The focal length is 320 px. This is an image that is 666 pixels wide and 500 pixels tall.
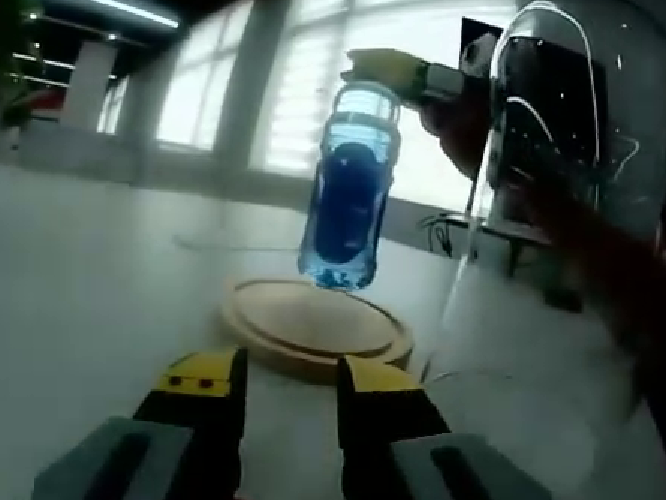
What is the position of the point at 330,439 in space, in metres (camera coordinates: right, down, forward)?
(0.000, 0.097, 0.141)

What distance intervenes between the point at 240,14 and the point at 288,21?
1.02 m

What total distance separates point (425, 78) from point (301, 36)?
2.35 m

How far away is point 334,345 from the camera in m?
0.22

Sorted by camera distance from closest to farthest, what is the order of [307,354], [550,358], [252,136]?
[307,354] → [550,358] → [252,136]

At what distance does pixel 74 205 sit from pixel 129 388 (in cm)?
51.6

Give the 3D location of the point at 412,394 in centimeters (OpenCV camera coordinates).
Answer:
(2.6, 4.7, 9.3)

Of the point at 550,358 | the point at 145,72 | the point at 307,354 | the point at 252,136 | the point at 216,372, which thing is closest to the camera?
the point at 216,372

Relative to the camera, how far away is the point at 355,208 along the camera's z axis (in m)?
0.25

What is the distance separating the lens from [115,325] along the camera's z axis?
17.7 centimetres

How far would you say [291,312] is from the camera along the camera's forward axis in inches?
10.19

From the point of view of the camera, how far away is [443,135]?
27.8 cm

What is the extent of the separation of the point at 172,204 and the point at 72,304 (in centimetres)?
67.0

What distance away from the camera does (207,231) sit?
0.56 meters

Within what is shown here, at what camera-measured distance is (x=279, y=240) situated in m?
0.63

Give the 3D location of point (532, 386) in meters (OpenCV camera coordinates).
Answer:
(0.174, 0.122, 0.216)

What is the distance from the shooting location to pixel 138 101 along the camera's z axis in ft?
13.87

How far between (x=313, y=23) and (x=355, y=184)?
7.787 ft

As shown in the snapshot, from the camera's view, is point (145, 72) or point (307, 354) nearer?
point (307, 354)

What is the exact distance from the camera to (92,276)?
0.23 metres

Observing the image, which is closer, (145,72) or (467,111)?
(467,111)

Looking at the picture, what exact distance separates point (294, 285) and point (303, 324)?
0.304 ft

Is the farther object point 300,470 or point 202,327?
point 202,327
